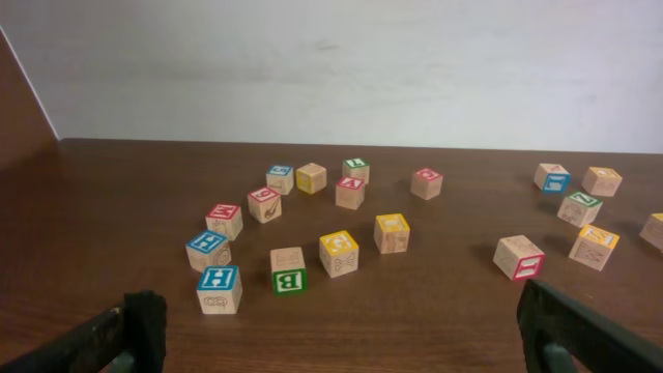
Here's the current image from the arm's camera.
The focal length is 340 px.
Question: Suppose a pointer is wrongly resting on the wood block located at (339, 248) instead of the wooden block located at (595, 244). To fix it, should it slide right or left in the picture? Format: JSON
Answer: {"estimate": "right"}

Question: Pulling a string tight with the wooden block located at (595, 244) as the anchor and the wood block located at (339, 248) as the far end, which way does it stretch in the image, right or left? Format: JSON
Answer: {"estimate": "left"}

